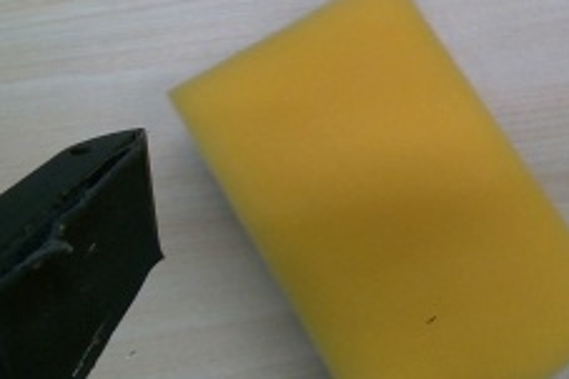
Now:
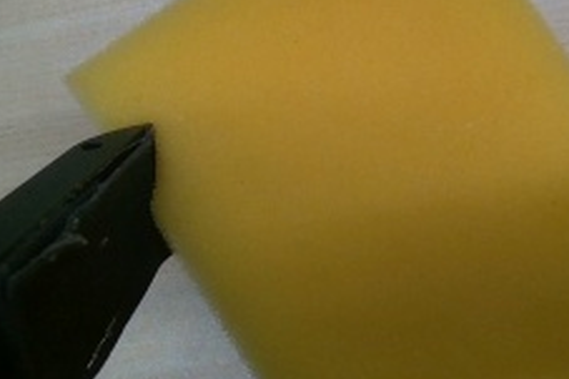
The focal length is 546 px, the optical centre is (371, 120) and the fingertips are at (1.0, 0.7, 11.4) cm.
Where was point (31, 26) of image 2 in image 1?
[117, 74]
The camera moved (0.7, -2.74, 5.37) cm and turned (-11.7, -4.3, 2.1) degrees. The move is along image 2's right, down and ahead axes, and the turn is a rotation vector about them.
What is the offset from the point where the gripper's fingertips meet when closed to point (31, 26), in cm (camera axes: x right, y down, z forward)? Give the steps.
In image 1: (117, 74)
Lens distortion: small
Without the rotation = (117, 74) rotated by (11.7, 4.3, -2.1) degrees = (154, -30)
Disparity in x = 154 - 31 = 123 px
Pixels from centre = 154 - 371 = -217 px
Depth = (focal length * move right - pixels from centre * move ahead) / disparity = (546 * 0.7 - (-217) * 5.37) / 123 = (382.2 - (-1165.29)) / 123 = 1547.49 / 123 = 12.6 cm
Right of the camera = (x - centre x) * depth / focal length = (31 - 371) * 12.6 / 546 = -7.8 cm
Down from the camera = (y - centre y) * depth / focal length = (26 - 120) * 12.6 / 546 = -2.2 cm
Offset = (right, down, depth) - fingertips = (-7.8, -2.2, 12.6) - (1.0, 0.7, 11.4) = (-8.8, -2.9, 1.2) cm
Between the fingers? no
